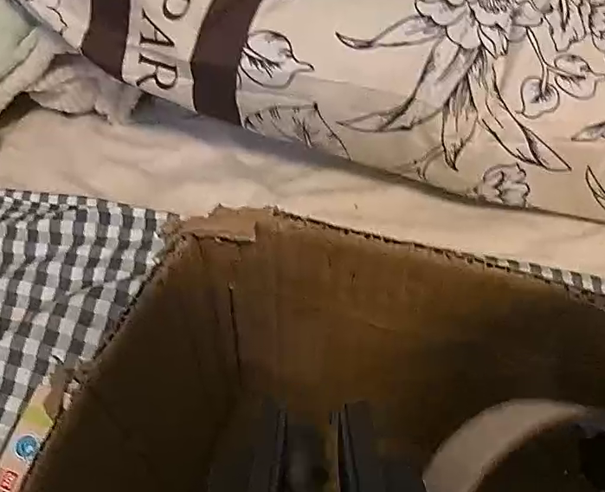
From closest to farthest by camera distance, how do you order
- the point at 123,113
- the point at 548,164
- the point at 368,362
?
the point at 368,362
the point at 548,164
the point at 123,113

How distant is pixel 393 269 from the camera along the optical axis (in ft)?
0.652

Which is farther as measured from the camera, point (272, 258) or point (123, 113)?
point (123, 113)

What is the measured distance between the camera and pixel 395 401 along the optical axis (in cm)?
25.5

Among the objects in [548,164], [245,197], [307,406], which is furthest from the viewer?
[245,197]

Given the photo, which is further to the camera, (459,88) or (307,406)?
(459,88)

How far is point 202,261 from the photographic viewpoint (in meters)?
0.202

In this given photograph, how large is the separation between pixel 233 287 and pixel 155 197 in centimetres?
24.1

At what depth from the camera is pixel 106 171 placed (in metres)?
0.465

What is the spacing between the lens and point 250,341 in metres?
0.259

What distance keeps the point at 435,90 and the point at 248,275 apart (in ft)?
0.744

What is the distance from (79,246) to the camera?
1.248 ft

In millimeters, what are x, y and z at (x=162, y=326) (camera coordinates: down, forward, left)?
(29, 190, 51)

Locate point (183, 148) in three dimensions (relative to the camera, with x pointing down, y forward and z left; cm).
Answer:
(-9.2, 48.9, 11.2)

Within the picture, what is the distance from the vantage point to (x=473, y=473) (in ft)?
0.395

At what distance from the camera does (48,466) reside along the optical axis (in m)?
0.134

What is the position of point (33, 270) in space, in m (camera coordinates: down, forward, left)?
(0.016, 0.361, 0.200)

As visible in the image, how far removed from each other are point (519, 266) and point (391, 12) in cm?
21.7

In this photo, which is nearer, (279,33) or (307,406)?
(307,406)

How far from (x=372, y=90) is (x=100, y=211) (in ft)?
0.751

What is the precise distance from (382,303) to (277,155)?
0.294m

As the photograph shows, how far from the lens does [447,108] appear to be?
375 mm

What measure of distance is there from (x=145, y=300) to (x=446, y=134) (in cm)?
28.1
